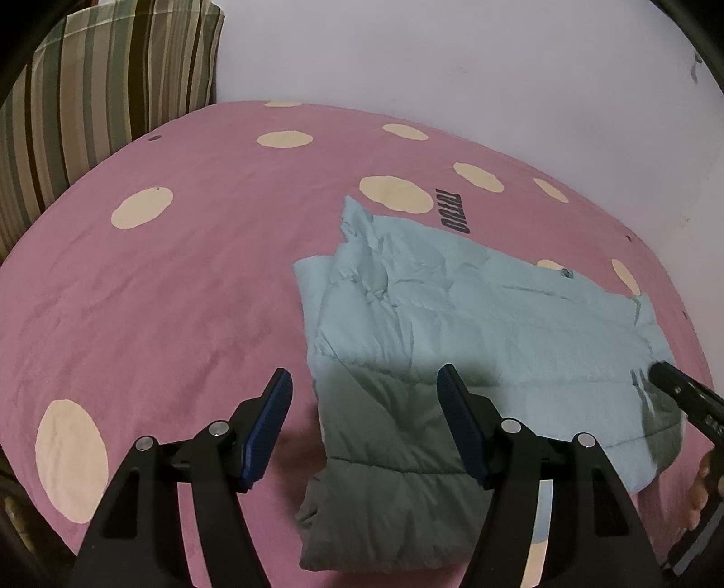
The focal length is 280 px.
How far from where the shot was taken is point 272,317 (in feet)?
0.69

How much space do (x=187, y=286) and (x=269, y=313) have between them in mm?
85

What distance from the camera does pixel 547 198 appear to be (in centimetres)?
49.9

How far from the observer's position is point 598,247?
42.4 centimetres

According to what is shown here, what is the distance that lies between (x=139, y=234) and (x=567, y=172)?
3.326ft

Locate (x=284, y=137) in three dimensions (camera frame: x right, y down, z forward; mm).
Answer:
(-152, -319, 454)

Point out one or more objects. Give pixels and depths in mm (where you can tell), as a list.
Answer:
- light blue puffer jacket (462, 326)
- pink bedspread (181, 281): 213 mm

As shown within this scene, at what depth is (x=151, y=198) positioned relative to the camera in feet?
0.94

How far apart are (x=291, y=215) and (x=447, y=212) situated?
214mm

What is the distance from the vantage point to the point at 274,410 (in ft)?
0.31

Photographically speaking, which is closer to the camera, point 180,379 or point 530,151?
point 180,379

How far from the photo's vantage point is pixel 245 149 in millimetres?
401

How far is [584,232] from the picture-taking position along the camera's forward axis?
0.45 m

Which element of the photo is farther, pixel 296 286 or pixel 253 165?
pixel 253 165

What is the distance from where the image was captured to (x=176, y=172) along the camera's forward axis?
0.34m

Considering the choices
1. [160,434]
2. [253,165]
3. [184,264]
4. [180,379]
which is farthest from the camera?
[253,165]

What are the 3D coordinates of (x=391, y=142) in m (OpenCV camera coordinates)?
(0.059, -0.331, 0.506)
